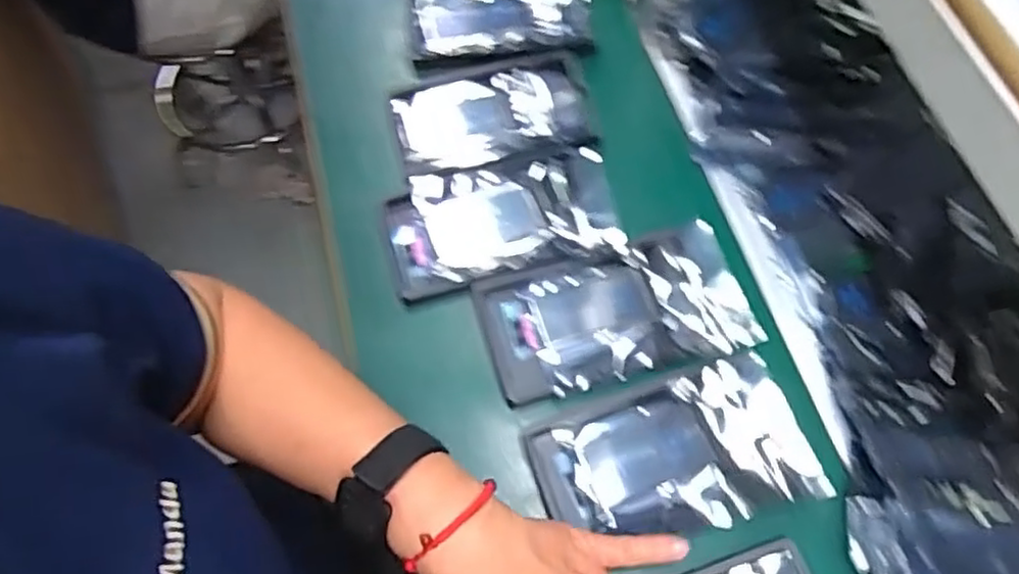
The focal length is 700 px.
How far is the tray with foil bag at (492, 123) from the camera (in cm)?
57.0
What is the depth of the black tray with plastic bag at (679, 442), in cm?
45.1
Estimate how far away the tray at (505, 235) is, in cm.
52.8
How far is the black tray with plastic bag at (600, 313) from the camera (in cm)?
49.1
